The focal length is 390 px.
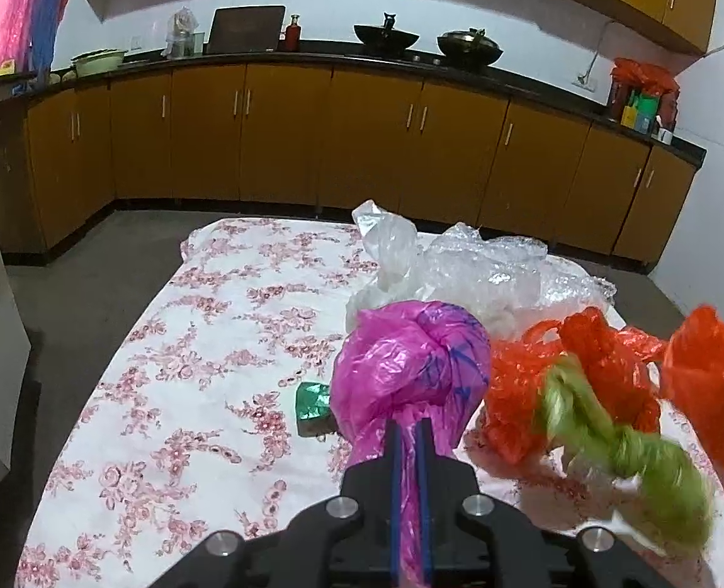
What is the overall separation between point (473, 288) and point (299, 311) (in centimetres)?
16.3

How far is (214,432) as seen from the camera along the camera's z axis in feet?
0.79

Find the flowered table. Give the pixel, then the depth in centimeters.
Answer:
[209, 405], 25.9 centimeters

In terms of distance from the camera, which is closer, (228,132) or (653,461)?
(653,461)

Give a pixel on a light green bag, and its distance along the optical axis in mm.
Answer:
[631,455], 157 mm

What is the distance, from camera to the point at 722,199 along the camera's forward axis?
126.1 cm

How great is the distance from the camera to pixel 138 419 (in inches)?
9.35

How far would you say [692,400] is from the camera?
0.10 meters

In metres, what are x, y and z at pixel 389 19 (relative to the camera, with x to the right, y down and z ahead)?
(0.077, -1.235, 1.414)

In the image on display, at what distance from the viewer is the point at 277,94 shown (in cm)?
147.2

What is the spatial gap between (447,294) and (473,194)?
1.53 m

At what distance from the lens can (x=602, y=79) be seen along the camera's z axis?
5.705 feet

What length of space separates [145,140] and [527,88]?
2015mm

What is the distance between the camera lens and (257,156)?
162.4 centimetres

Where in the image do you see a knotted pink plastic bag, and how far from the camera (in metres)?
(411, 367), 0.132 metres

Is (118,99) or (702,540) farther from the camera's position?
(118,99)

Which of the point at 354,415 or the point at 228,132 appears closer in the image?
the point at 354,415

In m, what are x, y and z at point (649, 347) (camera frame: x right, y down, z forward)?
(0.265, 0.043, 0.285)

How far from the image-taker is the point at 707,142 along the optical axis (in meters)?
1.33

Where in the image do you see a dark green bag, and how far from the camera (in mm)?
[313,408], 246 mm

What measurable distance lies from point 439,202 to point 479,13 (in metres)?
1.17
